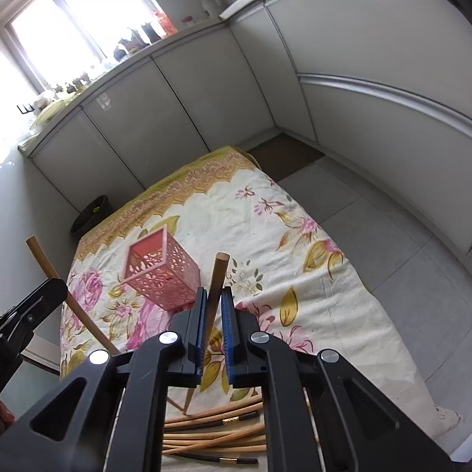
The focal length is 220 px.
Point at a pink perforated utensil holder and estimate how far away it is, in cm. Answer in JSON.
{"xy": [160, 271], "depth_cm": 27.9}
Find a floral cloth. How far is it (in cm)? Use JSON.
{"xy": [289, 276], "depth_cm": 28.4}
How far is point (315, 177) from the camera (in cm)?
83.7
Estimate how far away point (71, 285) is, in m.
0.537
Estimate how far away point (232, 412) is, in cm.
19.6
